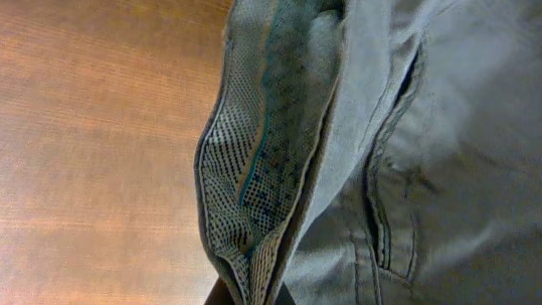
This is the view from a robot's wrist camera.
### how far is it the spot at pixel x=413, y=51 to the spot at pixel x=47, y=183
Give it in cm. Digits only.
25.5

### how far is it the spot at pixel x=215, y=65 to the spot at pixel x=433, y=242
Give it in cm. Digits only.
20.0

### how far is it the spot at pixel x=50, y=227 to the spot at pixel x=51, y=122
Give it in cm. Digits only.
6.9

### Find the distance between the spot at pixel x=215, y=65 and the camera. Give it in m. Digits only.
0.205

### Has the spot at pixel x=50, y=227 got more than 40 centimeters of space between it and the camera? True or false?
false

